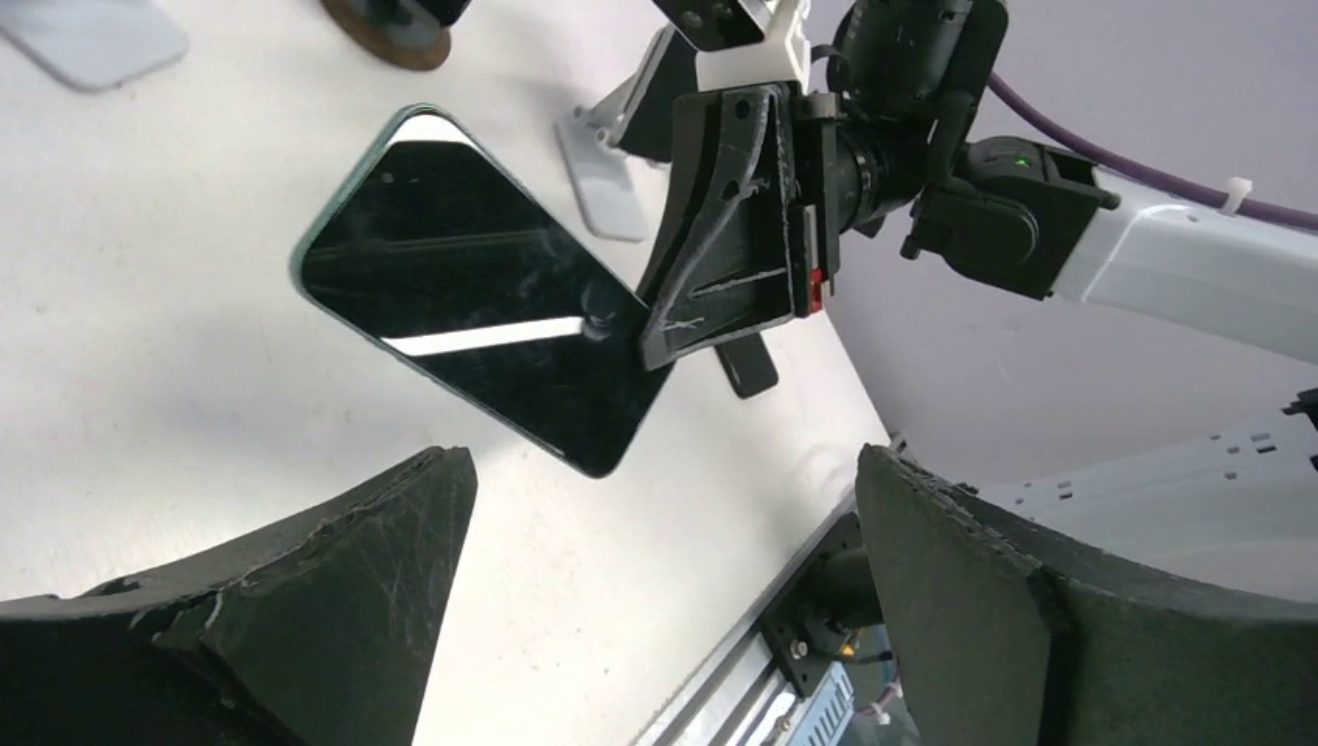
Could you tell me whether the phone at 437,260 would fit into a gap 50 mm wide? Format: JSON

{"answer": false}

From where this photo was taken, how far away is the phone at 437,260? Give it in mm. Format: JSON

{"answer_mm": 212}

